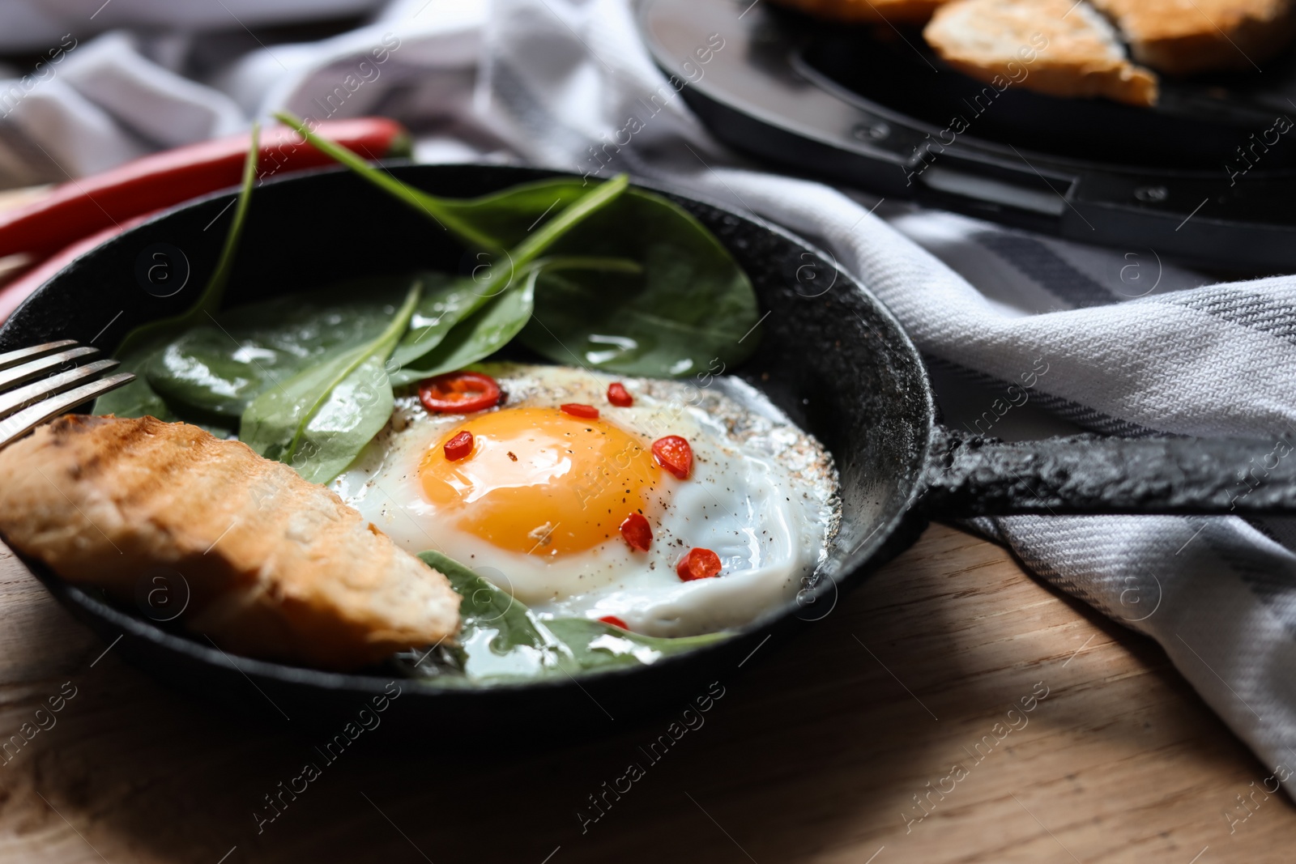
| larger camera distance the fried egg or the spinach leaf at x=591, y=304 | the spinach leaf |
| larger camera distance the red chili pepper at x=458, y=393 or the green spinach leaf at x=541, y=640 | the red chili pepper |
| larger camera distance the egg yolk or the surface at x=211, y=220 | the surface at x=211, y=220 |
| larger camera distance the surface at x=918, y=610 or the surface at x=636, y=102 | the surface at x=636, y=102 |
